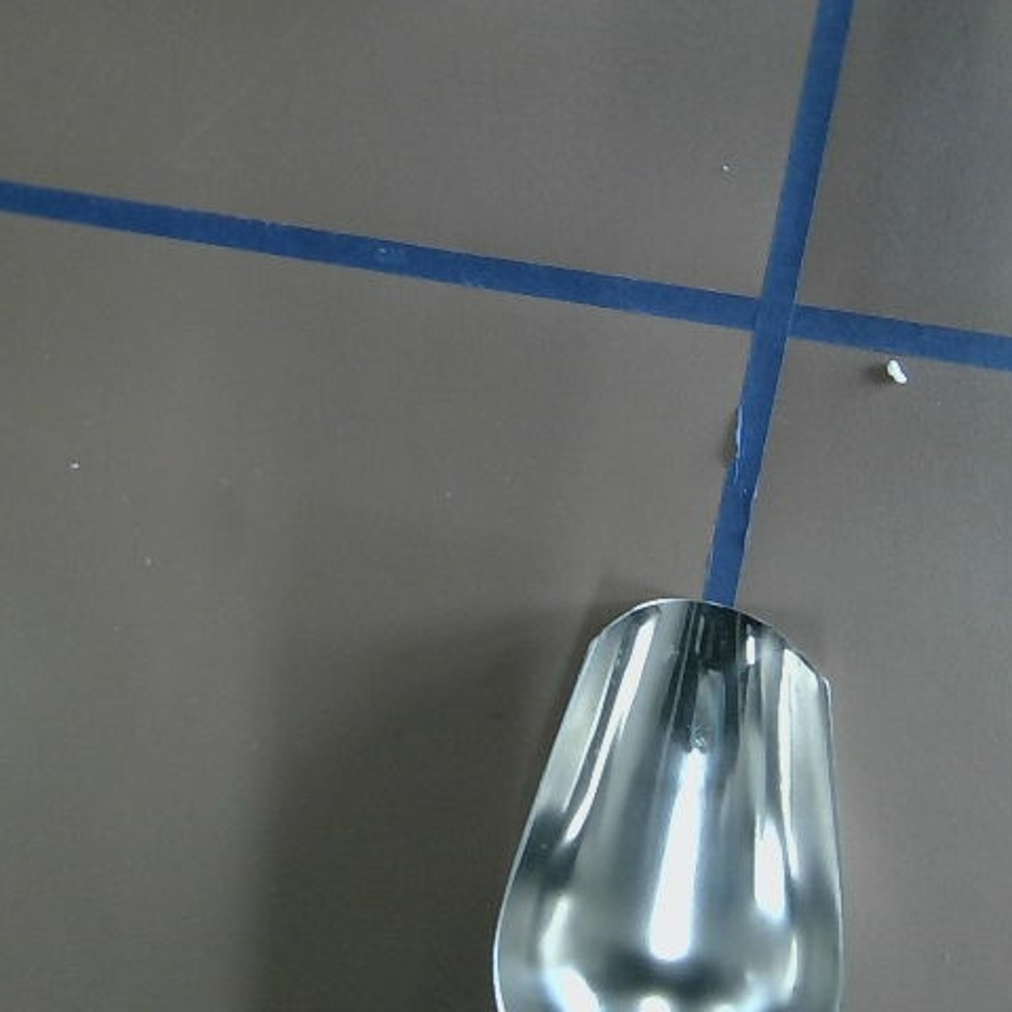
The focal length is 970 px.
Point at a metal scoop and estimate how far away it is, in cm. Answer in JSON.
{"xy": [675, 886], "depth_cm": 28.7}
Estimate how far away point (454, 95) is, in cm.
30.5
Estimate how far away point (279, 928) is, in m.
0.328
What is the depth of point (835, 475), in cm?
29.9
